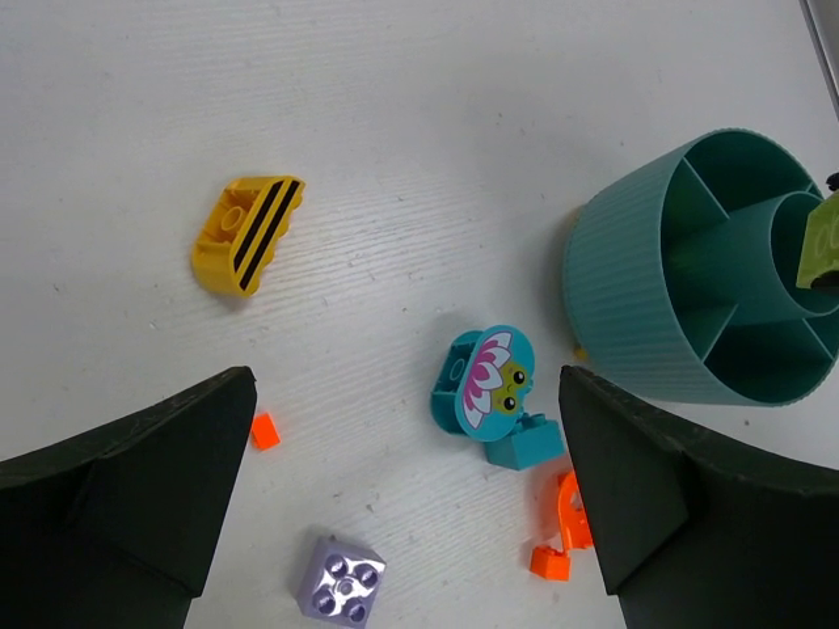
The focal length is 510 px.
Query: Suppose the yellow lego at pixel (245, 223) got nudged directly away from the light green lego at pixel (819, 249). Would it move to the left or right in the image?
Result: left
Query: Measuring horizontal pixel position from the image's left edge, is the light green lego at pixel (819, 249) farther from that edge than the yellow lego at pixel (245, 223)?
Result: yes
